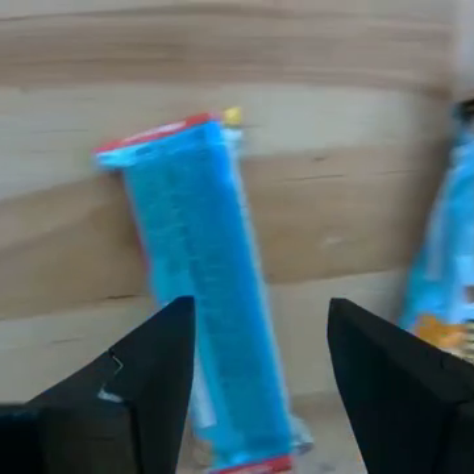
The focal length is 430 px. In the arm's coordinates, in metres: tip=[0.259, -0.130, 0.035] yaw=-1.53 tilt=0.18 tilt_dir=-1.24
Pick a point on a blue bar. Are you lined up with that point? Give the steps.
Blue bar: pixel (199, 263)
Where the gripper would land: (250, 293)
Error right in the image ≈ -0.015 m
Error up in the image ≈ 0.009 m
Image right, in the arm's axes = (cos(yaw), sin(yaw)) = (cos(-1.53), sin(-1.53)) = (0.041, -0.999)
Image up, in the arm's axes = (-sin(yaw), cos(yaw)) = (0.999, 0.041)
Move = error right · image right + error up · image up = -0.015 · (0.041, -0.999) + 0.009 · (0.999, 0.041) = (0.008, 0.015) m
New position = tip + move = (0.259, -0.130) + (0.008, 0.015) = (0.267, -0.115) m
Length of the move = √(0.008² + 0.015²) = 0.017 m
Lined up (within 0.02 m)? 0.017 < 0.02, so yes
